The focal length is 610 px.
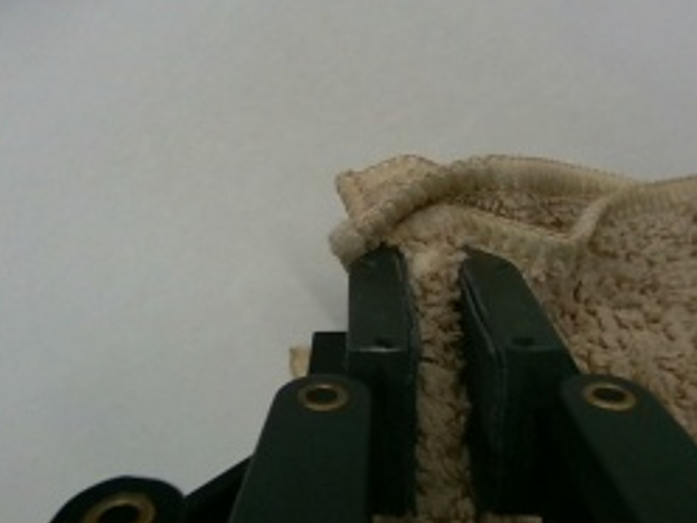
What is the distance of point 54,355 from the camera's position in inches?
6.26

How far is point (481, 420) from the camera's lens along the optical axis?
0.271 ft

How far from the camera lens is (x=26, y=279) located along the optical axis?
0.567 ft

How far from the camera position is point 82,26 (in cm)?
23.1

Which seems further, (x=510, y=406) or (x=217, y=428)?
(x=217, y=428)

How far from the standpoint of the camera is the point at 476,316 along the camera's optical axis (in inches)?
3.38

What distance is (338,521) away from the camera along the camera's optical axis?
0.05m

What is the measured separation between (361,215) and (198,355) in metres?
0.07

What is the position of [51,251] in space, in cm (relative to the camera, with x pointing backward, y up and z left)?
(-17.7, 0.3, 8.4)

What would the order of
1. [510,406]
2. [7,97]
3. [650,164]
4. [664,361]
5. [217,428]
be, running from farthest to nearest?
[7,97], [650,164], [217,428], [664,361], [510,406]

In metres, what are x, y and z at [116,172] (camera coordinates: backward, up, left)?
(-0.190, 0.027, 0.071)

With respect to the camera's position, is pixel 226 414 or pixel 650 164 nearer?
pixel 226 414

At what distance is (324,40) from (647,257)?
5.38 inches

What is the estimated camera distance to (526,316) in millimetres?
82

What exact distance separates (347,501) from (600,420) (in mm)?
29

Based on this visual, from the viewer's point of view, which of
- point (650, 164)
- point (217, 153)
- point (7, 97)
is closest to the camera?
point (650, 164)

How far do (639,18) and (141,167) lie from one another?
0.17 meters

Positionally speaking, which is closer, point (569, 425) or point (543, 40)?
point (569, 425)

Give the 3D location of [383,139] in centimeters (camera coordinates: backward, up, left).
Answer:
(-18.3, 3.7, -1.1)

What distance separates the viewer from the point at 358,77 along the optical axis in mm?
198

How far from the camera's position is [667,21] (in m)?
0.19

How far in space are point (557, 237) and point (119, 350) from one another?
0.11m
